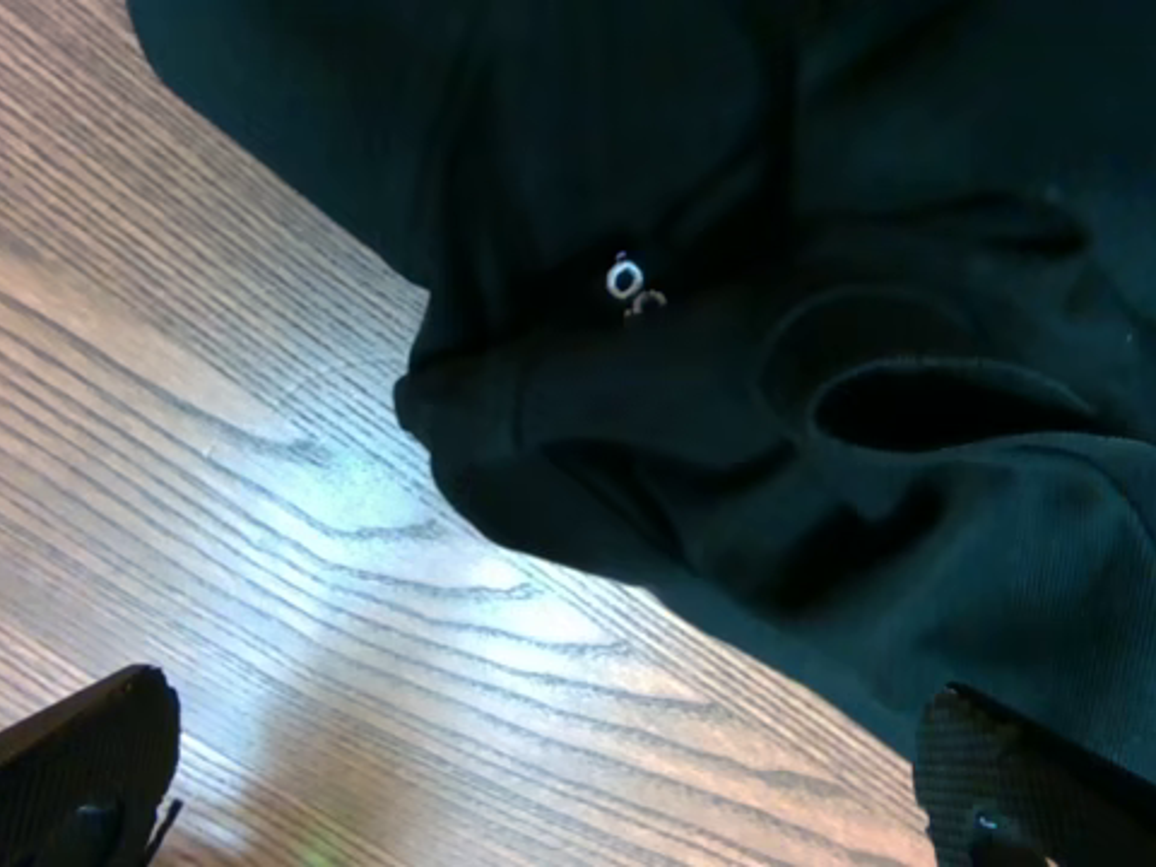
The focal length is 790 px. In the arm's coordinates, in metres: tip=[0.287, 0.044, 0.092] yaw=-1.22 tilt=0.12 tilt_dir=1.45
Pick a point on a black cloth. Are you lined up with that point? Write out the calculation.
Black cloth: at (938, 453)
Where the gripper would land: (591, 433)
Gap right in the image ~ 0.073 m
Gap up in the image ~ 0.002 m
Image right, in the arm's axes = (cos(yaw), sin(yaw)) = (cos(-1.22), sin(-1.22)) = (0.344, -0.939)
Image up, in the arm's axes = (-sin(yaw), cos(yaw)) = (0.939, 0.344)
Move = gap right * image right + gap up * image up = 0.073 * (0.344, -0.939) + 0.002 * (0.939, 0.344) = (0.027, -0.068) m
Goal = tip + move = (0.287, 0.044) + (0.027, -0.068) = (0.314, -0.024) m
Length of the move = sqrt(0.027**2 + (-0.068)**2) = 0.073 m
Lined up (within 0.02 m)? 0.073 >= 0.02, so no
